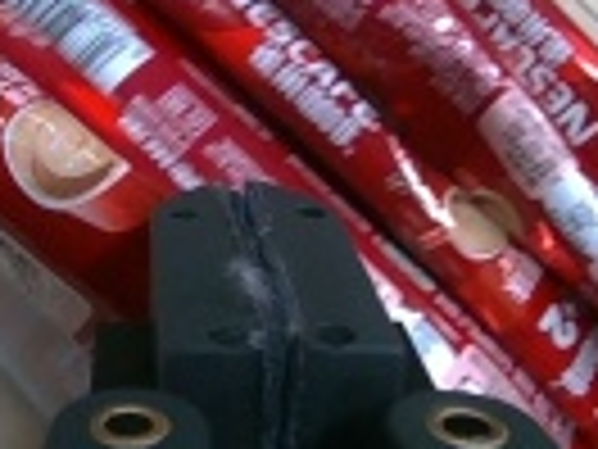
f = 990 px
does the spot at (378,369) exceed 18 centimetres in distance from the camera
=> no
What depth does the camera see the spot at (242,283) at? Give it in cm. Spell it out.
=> nine centimetres
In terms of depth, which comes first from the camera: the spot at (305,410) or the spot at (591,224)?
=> the spot at (305,410)
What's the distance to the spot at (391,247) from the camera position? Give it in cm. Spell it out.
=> eighteen centimetres
